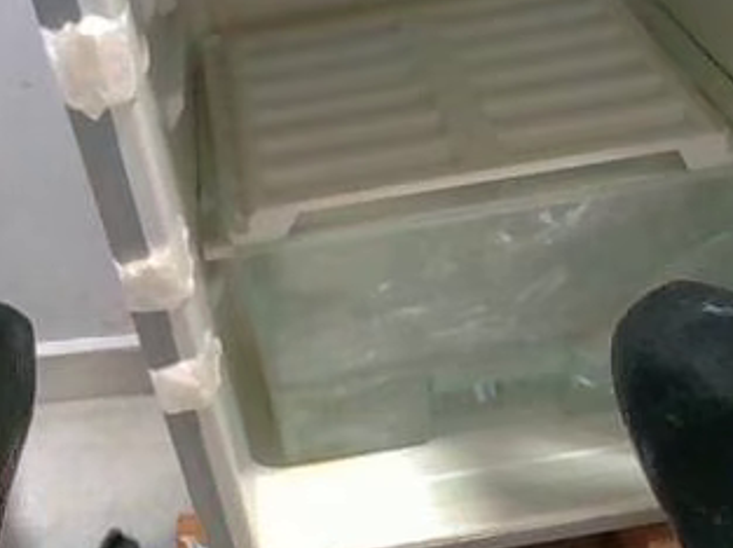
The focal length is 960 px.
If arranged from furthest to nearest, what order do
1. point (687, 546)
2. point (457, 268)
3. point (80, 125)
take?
1. point (457, 268)
2. point (80, 125)
3. point (687, 546)

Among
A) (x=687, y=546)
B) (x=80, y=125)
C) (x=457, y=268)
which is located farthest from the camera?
(x=457, y=268)

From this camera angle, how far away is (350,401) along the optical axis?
0.713 m

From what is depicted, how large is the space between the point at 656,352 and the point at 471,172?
518 millimetres

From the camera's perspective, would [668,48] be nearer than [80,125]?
No

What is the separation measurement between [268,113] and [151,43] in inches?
7.85

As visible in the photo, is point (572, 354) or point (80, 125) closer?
point (80, 125)

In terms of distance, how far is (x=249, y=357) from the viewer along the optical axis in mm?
672

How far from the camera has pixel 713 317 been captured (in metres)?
0.090

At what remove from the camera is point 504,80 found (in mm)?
678

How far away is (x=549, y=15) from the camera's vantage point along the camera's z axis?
2.446ft

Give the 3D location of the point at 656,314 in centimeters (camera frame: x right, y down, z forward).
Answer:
(2.8, 0.4, 9.7)

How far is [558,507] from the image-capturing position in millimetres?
709

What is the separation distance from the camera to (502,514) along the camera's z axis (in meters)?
0.705

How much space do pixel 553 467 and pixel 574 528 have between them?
4.7 cm

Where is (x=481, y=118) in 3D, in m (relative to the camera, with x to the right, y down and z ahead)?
(0.074, -0.103, 0.649)

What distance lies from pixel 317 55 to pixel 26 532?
0.544 meters

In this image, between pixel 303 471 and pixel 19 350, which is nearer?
pixel 19 350

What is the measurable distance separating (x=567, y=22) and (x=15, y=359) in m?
0.697

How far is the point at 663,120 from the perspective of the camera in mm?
631

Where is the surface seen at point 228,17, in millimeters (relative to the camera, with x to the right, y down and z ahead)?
(-111, -204, 761)

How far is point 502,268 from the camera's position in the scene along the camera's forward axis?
2.134 feet

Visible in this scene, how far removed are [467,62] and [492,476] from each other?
0.306 metres
